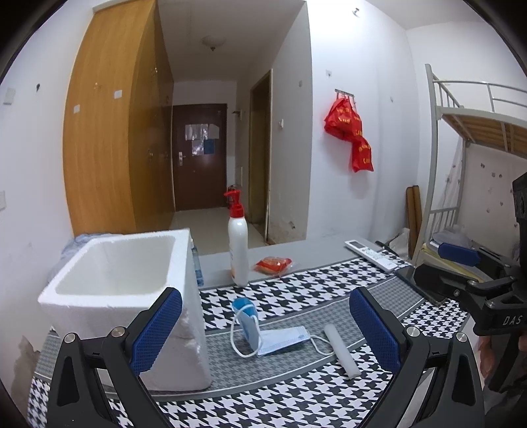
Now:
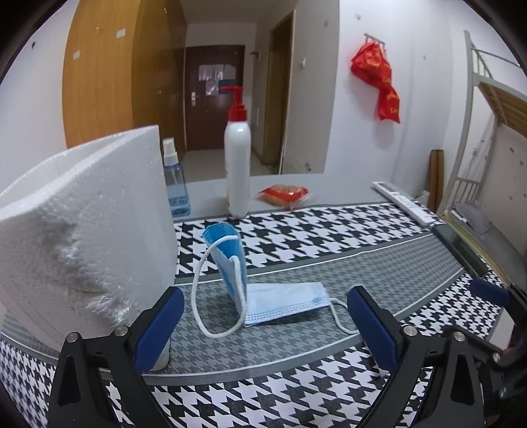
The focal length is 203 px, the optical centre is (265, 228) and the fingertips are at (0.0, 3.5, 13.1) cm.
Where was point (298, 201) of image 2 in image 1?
[285, 269]
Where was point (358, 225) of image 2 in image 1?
[331, 282]
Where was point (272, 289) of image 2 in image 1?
[273, 333]
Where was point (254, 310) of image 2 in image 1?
[263, 346]
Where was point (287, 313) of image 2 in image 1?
[283, 346]
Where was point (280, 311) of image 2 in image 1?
[279, 345]
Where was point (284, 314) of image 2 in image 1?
[281, 347]
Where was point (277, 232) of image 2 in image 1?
[271, 295]
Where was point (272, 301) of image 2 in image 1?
[273, 340]
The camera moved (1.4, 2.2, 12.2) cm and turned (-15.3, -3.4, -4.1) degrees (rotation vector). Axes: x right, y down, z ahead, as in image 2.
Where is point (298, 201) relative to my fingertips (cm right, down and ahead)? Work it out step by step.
Match in image 1: (285, 269)
Lens distortion: too large to triangulate
Depth by eye: about 34.5 cm
Right of the camera: about 5.8 cm
Down from the camera: about -4.8 cm
Offset = (right, down, depth) - fingertips = (5.8, -4.8, 34.5) - (0.0, 3.5, 13.1) = (5.8, -8.3, 21.4) cm
Between the fingers? no
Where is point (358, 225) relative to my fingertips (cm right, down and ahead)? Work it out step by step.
Match in image 1: (331, 282)
Lens distortion: too large to triangulate
Depth by eye: about 32.2 cm
Right of the camera: about 15.9 cm
Down from the camera: about -0.6 cm
Offset = (right, down, depth) - fingertips = (15.9, -0.6, 32.2) - (0.0, 3.5, 13.1) = (15.9, -4.1, 19.1) cm
Between the fingers? no
